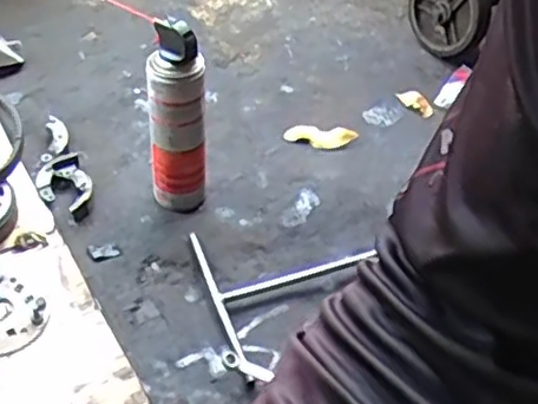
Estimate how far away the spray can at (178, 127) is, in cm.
84.6
